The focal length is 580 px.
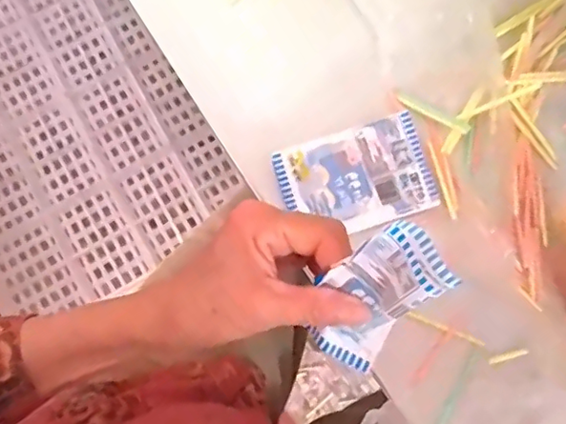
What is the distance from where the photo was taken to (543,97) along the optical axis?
1.391ft

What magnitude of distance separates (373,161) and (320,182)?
1.65 inches

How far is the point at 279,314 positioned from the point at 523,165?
0.225 metres

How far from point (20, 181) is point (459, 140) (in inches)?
23.94

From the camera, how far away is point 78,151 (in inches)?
31.35

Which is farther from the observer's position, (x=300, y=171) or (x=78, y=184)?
(x=78, y=184)

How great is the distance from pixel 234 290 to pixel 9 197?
1.956 ft

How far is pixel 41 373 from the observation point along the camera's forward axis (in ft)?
1.078

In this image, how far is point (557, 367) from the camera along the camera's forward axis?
387 mm

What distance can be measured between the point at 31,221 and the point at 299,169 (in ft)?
1.658

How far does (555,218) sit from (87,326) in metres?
0.316

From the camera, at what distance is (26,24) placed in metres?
0.827

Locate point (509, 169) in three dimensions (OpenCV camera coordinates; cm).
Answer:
(16.2, -3.1, 41.5)

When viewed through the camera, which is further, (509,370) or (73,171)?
(73,171)

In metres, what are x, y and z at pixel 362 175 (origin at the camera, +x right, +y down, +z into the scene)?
(0.057, -0.026, 0.419)

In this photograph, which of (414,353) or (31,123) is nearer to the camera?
(414,353)

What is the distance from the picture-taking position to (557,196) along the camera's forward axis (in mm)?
411

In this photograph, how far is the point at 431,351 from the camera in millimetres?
399

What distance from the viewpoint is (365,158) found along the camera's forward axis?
1.380ft

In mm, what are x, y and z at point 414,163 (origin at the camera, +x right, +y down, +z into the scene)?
(94, -35, 416)

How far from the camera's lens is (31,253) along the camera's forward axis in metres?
0.767
